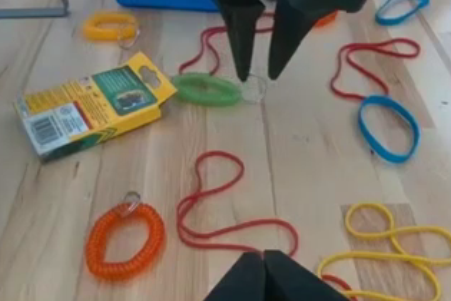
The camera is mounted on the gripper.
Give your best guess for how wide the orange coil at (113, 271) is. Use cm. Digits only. 5
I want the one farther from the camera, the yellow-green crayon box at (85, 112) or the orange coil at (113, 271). yellow-green crayon box
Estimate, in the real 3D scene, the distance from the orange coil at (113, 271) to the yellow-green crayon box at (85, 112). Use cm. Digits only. 14
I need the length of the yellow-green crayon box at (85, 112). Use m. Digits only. 0.12
